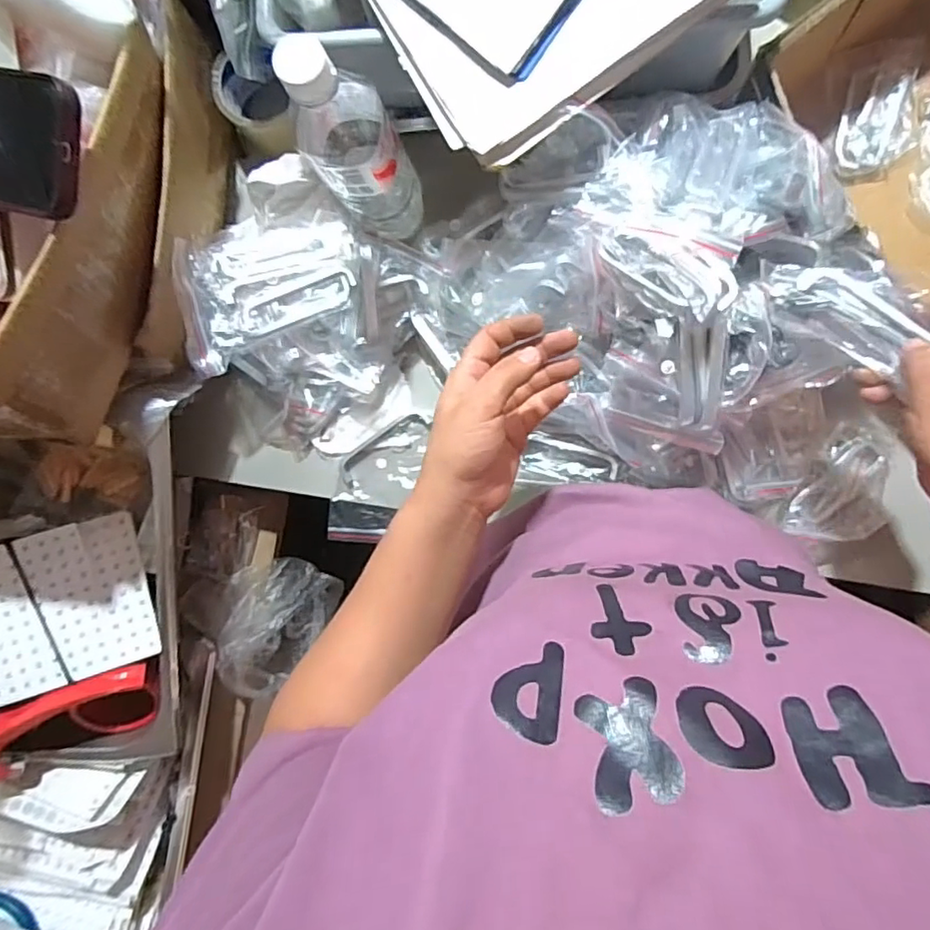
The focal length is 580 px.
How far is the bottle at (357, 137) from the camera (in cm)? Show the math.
Endpoints: (294, 34), (398, 241)
Physical size ≈ 18.4 cm
Size in the image = √((398 - 294)² + (241 - 34)²) = 232 px
Distance = focal length · physical size / size in the image = 580 · 18.4 / 232 = 46.0 cm
